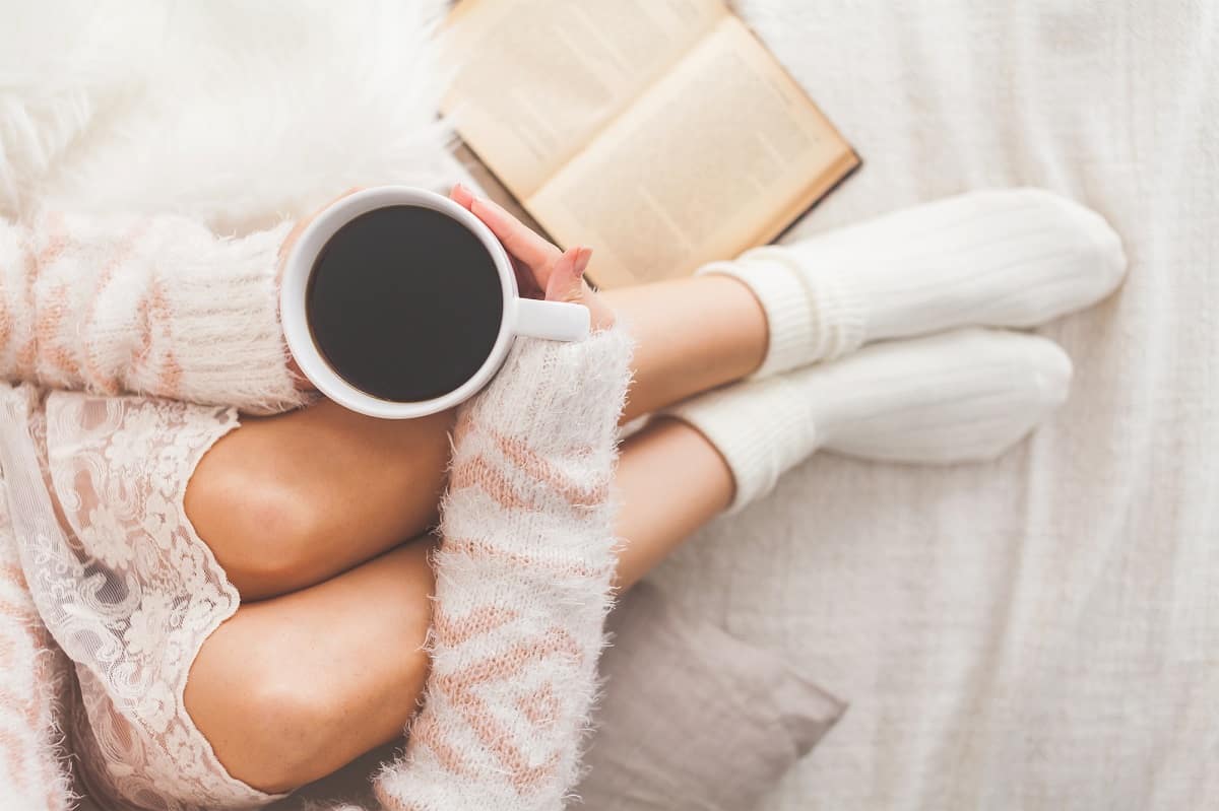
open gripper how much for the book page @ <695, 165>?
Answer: 11.3 cm wide.
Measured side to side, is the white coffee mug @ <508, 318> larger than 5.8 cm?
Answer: yes
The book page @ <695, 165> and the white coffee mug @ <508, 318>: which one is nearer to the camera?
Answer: The white coffee mug, I think.
